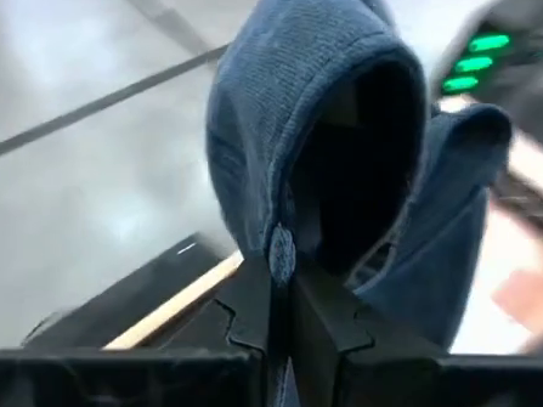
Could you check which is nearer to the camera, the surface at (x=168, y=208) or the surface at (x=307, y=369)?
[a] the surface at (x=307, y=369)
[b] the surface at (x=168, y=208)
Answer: a
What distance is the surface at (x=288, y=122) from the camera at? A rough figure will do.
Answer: 0.1 meters.
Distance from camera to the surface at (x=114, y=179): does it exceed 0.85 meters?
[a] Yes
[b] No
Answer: a
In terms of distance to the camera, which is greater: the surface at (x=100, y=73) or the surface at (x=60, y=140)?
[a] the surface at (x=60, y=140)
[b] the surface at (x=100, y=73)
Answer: b
